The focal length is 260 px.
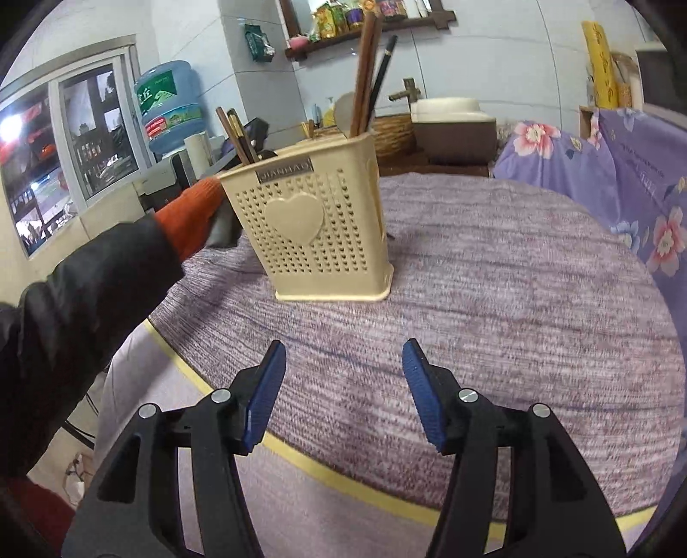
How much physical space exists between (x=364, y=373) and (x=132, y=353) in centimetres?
33.0

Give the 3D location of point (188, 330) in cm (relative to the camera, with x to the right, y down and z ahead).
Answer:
(-19.8, 6.8, 28.9)

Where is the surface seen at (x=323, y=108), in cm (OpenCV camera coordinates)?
(-9.6, -80.0, 106.9)

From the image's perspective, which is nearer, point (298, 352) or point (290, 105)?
point (298, 352)

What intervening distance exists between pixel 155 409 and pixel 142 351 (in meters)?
0.306

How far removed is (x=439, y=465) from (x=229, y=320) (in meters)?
0.261

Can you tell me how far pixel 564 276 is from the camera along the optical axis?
20.8cm

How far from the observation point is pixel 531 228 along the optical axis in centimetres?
29.2

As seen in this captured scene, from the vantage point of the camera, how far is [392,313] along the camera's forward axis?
9.45 inches

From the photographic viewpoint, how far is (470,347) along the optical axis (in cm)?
18.6

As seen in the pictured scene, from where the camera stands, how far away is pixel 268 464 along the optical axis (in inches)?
5.68

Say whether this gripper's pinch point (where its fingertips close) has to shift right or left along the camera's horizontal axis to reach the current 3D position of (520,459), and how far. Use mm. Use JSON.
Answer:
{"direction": "right", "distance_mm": 51}

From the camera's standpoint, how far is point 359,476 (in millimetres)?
129

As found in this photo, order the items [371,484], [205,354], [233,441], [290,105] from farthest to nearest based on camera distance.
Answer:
[290,105]
[205,354]
[371,484]
[233,441]

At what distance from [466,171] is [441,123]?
14.2cm

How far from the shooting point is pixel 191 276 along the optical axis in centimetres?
41.1

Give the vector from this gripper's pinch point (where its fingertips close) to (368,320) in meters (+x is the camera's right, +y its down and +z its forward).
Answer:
(0.021, 0.004, 0.111)

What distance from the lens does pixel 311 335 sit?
240 mm

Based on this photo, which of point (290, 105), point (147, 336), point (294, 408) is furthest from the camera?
point (290, 105)

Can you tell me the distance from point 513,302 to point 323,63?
125.5 cm

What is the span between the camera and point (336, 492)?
12.2 cm

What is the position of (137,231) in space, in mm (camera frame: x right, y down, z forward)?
(-203, -44, 198)

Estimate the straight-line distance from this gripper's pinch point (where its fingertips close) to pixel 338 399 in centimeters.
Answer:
7.5

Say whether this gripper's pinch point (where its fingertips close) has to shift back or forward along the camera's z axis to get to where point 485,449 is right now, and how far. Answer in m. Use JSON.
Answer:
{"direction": "back", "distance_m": 0.078}

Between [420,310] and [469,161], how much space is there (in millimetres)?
548

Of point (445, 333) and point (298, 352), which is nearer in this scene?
point (445, 333)

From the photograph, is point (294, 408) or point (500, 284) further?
point (500, 284)
